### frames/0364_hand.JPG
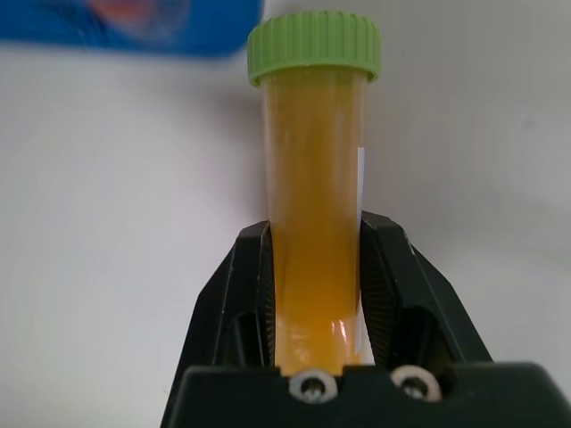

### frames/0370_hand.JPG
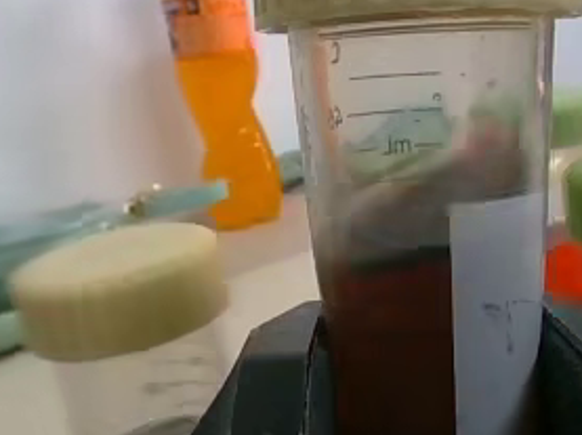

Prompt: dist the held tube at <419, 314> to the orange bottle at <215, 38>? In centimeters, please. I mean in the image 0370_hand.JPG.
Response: 54.6cm

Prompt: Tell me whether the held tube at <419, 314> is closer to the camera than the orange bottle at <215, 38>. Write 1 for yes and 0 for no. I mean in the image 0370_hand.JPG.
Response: 1

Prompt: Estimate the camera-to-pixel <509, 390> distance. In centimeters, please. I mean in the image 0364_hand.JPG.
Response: 5.2cm

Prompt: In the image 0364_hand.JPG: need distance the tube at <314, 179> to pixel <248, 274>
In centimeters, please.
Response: 2.7cm

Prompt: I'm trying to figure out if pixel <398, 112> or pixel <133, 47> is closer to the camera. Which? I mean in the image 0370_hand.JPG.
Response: pixel <398, 112>

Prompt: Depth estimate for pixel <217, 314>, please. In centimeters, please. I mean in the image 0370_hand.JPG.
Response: 13.7cm

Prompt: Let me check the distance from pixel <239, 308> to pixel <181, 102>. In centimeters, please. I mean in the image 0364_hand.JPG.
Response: 7.9cm

